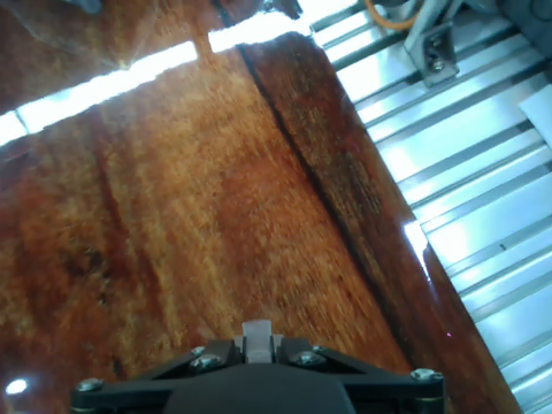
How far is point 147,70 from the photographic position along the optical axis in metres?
0.450

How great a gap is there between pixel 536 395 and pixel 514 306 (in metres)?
0.069

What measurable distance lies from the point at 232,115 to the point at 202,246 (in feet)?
0.377

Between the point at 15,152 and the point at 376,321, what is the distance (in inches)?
13.09

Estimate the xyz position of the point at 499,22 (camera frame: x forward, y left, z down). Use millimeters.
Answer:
(458, -195, -161)

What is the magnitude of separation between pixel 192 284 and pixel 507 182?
0.275 meters

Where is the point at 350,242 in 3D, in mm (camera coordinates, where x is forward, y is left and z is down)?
(429, -61, 29)

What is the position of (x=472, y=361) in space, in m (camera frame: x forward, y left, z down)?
(0.415, -0.154, 0.122)

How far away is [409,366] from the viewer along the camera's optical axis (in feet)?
1.359

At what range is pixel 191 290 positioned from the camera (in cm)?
42.3

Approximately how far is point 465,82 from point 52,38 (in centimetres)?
36.2

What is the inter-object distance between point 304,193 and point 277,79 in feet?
0.336

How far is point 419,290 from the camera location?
16.66 inches

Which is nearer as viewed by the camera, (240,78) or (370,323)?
(370,323)

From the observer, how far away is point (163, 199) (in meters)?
0.433

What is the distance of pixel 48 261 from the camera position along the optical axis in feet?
1.398

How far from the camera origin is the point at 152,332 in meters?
0.418

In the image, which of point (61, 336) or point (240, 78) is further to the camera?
point (240, 78)

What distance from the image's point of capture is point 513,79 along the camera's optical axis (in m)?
0.451

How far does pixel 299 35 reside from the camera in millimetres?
456
